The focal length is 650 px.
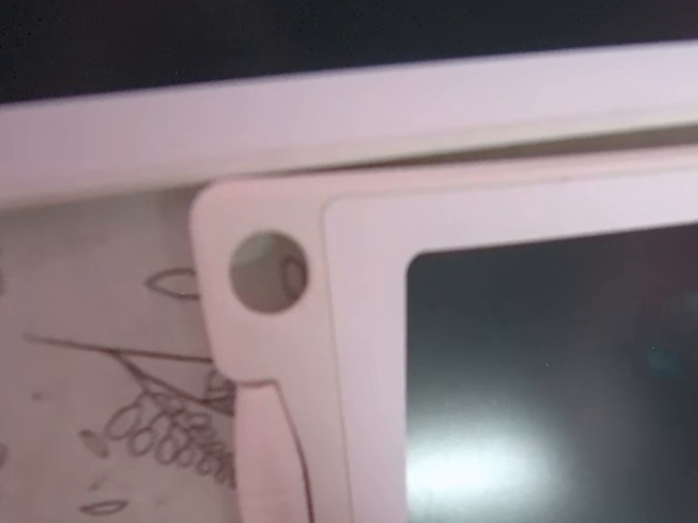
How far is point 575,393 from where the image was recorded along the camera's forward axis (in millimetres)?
80

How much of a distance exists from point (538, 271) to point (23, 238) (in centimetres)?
5.4

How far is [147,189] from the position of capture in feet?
0.22

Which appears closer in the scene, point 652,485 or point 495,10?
point 495,10

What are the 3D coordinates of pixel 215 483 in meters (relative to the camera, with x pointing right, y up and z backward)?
(-0.016, -0.026, -0.078)

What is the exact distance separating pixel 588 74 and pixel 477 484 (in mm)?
48

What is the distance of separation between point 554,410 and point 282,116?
0.05 metres

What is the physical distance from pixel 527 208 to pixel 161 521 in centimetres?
5.6

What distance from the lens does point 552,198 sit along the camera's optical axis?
0.07 meters

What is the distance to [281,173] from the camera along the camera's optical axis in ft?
0.23

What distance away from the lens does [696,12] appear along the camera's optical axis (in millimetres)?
70

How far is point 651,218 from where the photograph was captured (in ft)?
0.24

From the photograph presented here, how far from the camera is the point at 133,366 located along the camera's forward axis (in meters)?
0.07

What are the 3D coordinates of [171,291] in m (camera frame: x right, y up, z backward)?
(-0.019, -0.004, -0.072)

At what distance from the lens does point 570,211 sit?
7.2cm

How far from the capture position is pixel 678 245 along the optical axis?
0.251 ft

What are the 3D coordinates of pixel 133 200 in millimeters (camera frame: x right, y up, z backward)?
(-21, 5, -68)

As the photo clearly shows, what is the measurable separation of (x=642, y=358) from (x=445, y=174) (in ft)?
0.12

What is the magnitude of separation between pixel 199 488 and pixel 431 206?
42mm
